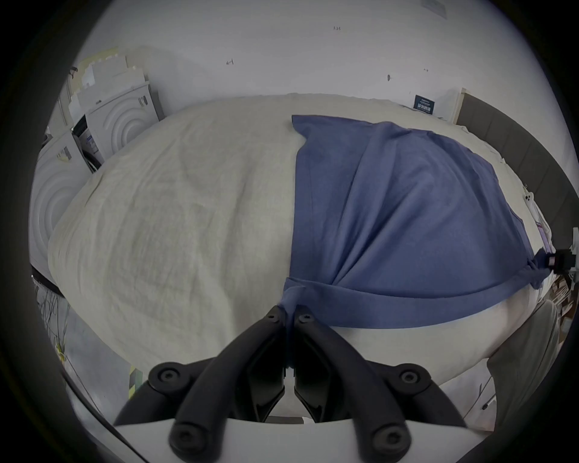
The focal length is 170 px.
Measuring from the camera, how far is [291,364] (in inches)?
3.34

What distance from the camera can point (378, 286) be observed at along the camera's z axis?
129 mm

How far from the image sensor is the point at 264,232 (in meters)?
0.17

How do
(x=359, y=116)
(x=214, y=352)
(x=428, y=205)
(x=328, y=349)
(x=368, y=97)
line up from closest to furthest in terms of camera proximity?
(x=328, y=349), (x=214, y=352), (x=428, y=205), (x=359, y=116), (x=368, y=97)

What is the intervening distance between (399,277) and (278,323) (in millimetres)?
117

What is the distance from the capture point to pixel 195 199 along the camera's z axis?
0.666 ft

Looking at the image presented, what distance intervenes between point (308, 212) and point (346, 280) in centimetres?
8.1

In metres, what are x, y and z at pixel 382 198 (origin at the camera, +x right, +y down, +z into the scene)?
(0.108, -0.039, 0.180)

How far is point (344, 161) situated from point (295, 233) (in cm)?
15.3

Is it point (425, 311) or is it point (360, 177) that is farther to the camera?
point (360, 177)

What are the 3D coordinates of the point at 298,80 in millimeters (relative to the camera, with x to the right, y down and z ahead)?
(49, -913, 766)

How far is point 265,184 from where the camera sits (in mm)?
213

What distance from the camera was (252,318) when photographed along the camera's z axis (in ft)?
0.39

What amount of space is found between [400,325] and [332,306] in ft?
0.21

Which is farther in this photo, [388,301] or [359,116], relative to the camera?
[359,116]

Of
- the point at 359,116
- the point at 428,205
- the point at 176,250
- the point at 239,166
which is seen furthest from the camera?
the point at 359,116

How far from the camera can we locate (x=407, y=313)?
112 mm

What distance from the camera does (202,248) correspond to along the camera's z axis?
15.8 centimetres

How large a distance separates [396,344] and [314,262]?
0.333 feet

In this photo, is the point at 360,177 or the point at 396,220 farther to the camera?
the point at 360,177

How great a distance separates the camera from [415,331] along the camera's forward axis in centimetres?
10.5

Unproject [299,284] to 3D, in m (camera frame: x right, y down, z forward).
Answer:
(0.007, 0.041, 0.129)

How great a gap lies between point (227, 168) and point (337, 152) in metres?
0.18
